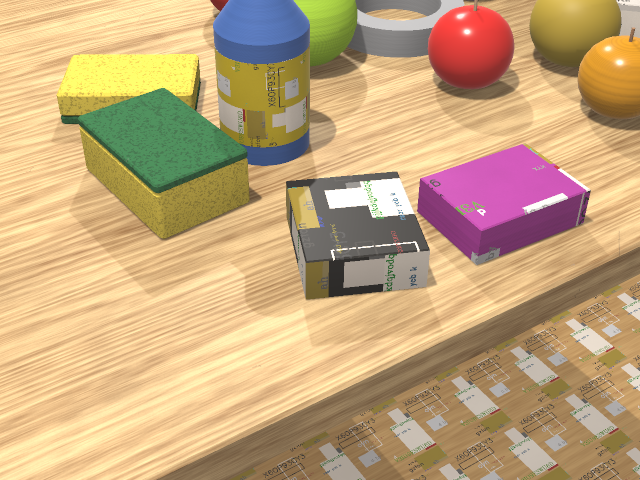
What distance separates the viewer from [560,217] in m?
0.56

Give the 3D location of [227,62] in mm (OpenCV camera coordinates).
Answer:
(-59, -114, 592)

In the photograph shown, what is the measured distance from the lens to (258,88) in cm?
59.4

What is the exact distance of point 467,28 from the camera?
677 mm

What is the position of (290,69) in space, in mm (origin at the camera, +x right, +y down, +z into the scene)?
(-19, -110, 593)

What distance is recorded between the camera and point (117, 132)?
0.59m

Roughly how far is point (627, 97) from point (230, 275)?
31.5 cm

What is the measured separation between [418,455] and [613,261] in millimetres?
1118

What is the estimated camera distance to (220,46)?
59.0 centimetres

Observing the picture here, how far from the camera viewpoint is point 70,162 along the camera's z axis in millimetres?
633

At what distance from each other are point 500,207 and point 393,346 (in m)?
0.12

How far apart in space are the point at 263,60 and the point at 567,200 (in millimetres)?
207

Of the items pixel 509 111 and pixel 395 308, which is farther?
pixel 509 111

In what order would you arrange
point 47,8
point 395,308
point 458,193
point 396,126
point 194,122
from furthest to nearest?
point 47,8
point 396,126
point 194,122
point 458,193
point 395,308

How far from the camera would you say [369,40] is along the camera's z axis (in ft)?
2.48

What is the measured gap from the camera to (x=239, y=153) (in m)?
0.57

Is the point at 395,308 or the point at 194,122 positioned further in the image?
the point at 194,122
